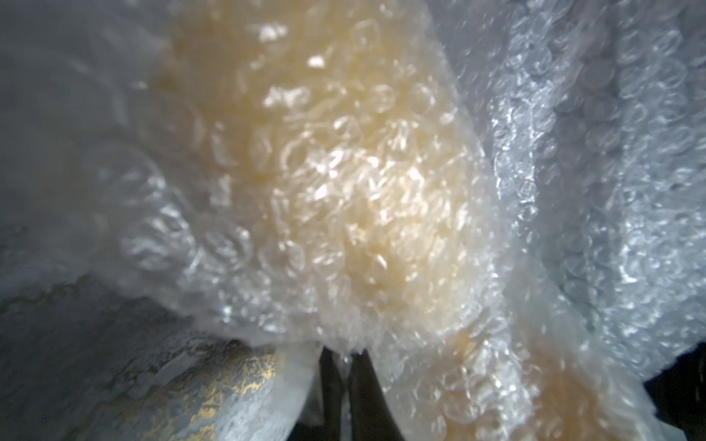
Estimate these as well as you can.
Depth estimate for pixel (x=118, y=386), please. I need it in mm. 93 millimeters
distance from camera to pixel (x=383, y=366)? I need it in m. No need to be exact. 0.10 meters
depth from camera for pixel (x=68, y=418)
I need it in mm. 87 millimeters
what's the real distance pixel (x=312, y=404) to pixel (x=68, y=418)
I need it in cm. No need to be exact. 10 centimeters
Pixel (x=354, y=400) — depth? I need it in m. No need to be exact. 0.07 meters
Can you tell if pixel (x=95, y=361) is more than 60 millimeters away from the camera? Yes
